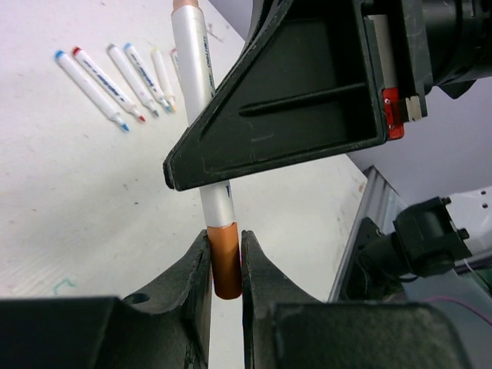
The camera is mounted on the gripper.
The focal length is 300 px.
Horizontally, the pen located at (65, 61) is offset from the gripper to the left.
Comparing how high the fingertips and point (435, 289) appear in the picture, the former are higher.
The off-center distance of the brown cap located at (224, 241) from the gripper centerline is 0.2 centimeters left.
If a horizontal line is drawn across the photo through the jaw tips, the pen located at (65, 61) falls above it.
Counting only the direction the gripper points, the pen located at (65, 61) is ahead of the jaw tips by 23.6 centimeters.
